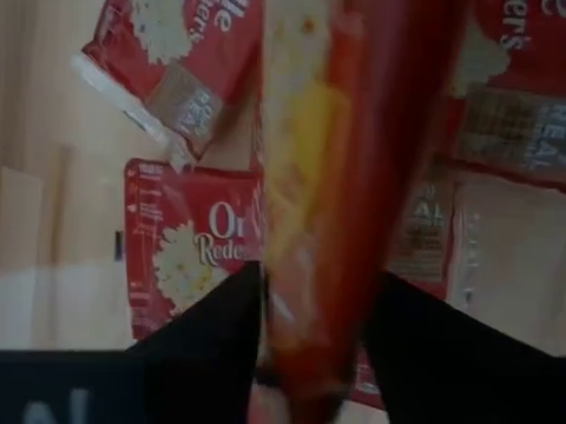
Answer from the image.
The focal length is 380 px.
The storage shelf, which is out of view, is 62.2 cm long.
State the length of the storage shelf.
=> The storage shelf is 62.2 cm long.
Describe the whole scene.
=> A blurry red and yellow packet is held close to the camera between the dark fingers of a gripper. Behind it, several red food packets with white lettering and pictures of pale food lie on a light tan surface. The image is rather dim.
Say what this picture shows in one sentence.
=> A dark gripper holds a shiny red and yellow packet above more red food packets spread over a pale surface.
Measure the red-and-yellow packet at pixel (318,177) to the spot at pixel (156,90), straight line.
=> Straight-line distance, the red-and-yellow packet at pixel (318,177) to the spot at pixel (156,90): 145 millimeters.
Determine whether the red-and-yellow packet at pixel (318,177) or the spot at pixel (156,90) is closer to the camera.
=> Weighing the red-and-yellow packet at pixel (318,177) against the spot at pixel (156,90) for camera distance, the nearer is the red-and-yellow packet at pixel (318,177).
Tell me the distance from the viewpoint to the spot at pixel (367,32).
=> The z-distance from the camera to the spot at pixel (367,32) is 64 millimeters.
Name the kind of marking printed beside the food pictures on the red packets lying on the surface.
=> White lettering
